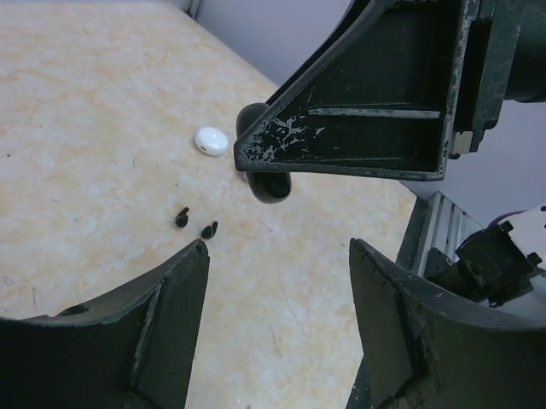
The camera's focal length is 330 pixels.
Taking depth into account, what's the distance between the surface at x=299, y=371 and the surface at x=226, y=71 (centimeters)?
The distance is about 56.2 centimeters.
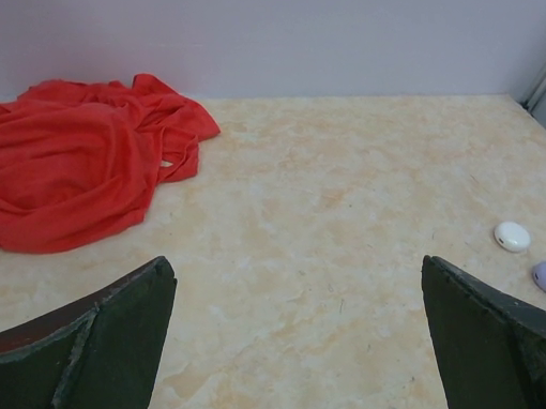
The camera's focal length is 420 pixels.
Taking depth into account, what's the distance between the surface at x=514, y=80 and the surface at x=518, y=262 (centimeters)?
The distance is about 51.5 centimeters.
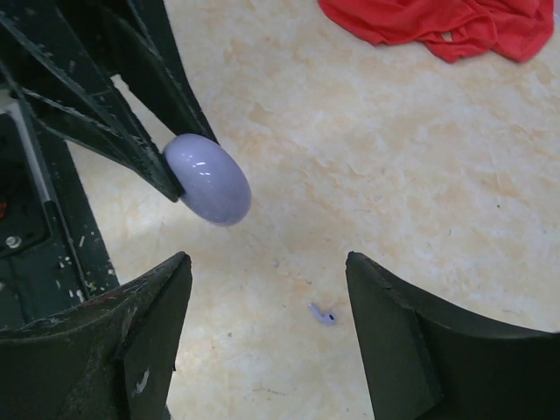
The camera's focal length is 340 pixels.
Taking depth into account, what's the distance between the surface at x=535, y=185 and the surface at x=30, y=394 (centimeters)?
The distance is about 51.1 centimeters.
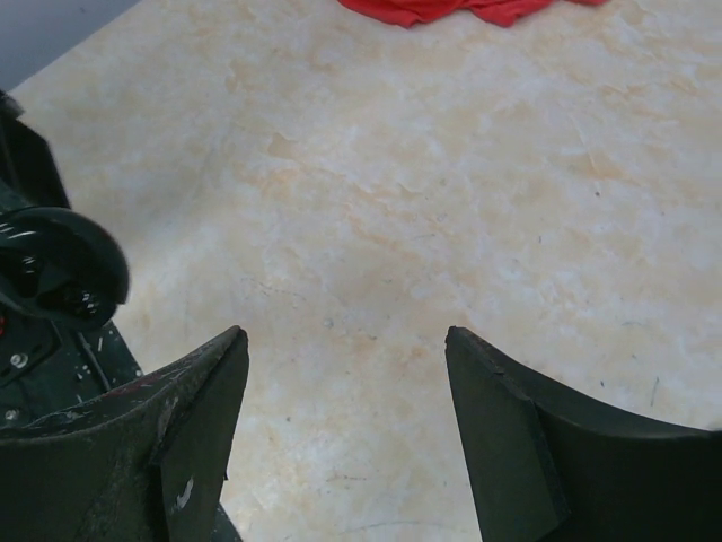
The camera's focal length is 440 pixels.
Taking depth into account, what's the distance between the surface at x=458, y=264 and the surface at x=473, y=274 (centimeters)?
The distance is about 1.6 centimeters.
